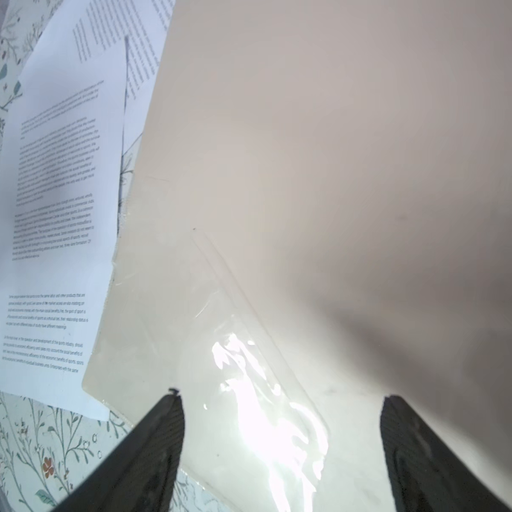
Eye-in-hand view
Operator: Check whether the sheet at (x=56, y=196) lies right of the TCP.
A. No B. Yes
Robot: A
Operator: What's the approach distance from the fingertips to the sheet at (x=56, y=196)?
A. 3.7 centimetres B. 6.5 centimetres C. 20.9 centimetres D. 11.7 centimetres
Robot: C
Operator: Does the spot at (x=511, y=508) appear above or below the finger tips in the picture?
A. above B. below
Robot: B
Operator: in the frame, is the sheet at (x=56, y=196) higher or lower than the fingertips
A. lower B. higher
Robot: B
